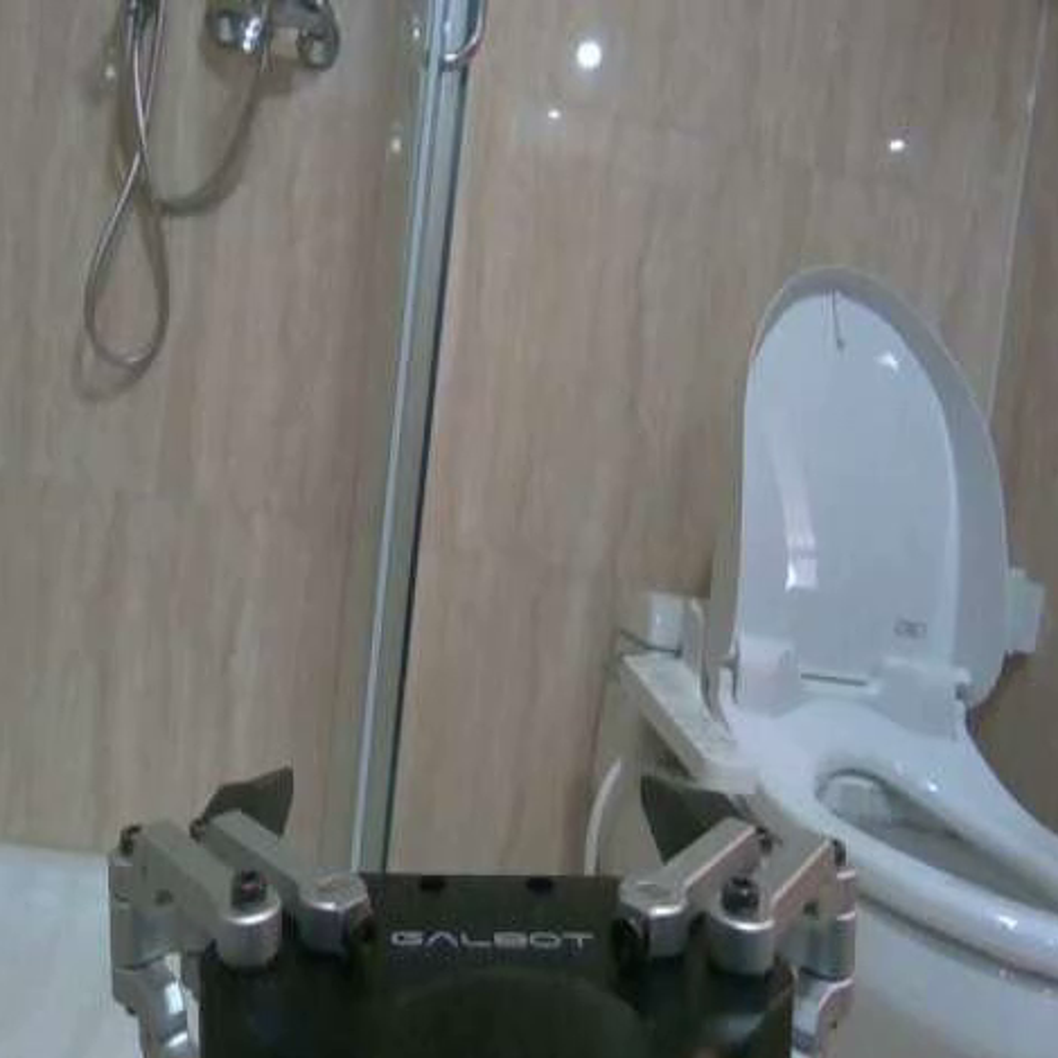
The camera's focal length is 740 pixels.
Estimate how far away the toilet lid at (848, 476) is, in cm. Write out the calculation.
True size ≈ 37.5 cm
Opposite edges: (743, 460), (1001, 501)
Size in pixels = √((1001 - 743)² + (501 - 460)²) = 261 px
Distance from the camera = focal length · true size / size in pixels = 740 · 37.5 / 261 = 106.3 cm
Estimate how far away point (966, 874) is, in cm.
90.6
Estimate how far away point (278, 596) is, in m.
1.212
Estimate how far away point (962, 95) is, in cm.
139.3
